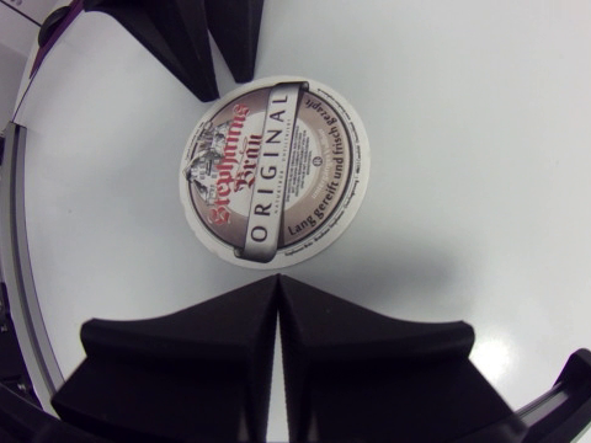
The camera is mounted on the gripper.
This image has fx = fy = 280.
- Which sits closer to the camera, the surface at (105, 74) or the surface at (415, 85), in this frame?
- the surface at (415, 85)
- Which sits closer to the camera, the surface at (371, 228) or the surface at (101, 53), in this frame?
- the surface at (371, 228)
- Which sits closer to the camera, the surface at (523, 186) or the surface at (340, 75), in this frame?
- the surface at (523, 186)
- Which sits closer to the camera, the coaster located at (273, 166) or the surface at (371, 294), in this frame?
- the surface at (371, 294)
